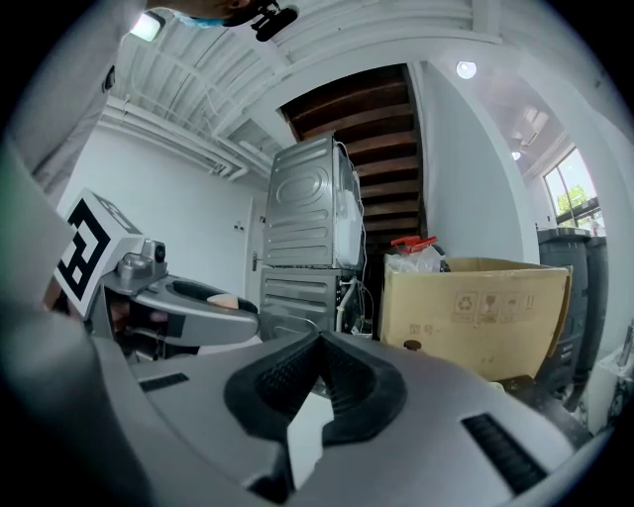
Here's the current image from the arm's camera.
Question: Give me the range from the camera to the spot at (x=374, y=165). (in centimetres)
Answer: 146.7

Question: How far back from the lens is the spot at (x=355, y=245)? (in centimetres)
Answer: 81.5

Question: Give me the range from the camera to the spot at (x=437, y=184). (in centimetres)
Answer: 114.4

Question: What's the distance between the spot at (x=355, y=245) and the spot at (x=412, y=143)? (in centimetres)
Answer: 131.2

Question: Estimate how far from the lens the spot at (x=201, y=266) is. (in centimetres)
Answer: 175.7

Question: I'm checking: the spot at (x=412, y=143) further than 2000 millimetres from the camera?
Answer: No.

